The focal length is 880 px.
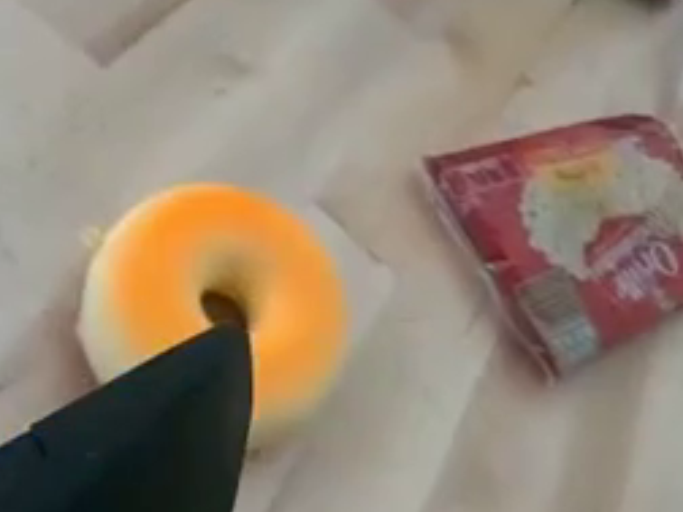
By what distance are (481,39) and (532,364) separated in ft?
0.565

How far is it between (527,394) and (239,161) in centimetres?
14.1

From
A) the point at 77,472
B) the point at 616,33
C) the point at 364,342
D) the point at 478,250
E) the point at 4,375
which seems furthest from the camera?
the point at 616,33

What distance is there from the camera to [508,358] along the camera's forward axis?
1.123 ft

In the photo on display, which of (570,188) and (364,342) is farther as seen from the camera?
(570,188)

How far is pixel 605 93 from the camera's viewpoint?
0.460 m

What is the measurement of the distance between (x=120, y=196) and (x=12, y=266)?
4.3 cm

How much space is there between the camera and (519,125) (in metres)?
0.412

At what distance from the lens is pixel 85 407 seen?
82 mm

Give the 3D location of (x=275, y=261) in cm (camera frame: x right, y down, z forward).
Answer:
(-2.0, 0.1, 27.6)

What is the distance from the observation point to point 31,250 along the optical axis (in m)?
0.270

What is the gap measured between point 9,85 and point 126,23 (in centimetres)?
5.4

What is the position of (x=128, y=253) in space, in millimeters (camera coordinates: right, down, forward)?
(-59, -1, 254)

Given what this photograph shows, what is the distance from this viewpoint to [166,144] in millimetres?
310

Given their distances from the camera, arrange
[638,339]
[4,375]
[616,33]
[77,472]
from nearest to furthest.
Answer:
[77,472], [4,375], [638,339], [616,33]

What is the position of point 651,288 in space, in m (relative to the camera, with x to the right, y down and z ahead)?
(0.137, 0.014, 0.377)

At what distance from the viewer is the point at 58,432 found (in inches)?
3.05

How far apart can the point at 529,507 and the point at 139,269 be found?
0.164m

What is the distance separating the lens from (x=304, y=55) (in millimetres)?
362

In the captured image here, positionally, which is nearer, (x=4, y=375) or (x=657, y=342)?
(x=4, y=375)

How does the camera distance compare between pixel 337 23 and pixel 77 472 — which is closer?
pixel 77 472

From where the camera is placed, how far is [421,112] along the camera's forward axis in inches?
15.02

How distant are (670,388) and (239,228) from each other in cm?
21.6
